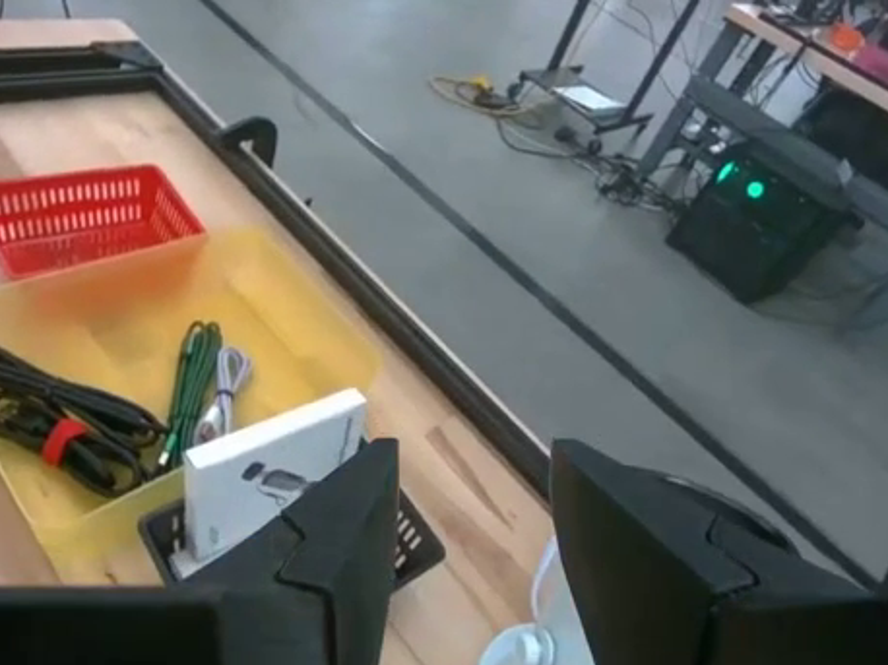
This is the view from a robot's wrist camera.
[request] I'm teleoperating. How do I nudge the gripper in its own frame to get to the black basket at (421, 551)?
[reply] left by 0.9 centimetres, then down by 21.3 centimetres, then forward by 24.6 centimetres
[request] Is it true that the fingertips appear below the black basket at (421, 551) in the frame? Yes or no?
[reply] no
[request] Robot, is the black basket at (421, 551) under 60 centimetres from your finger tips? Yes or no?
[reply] yes
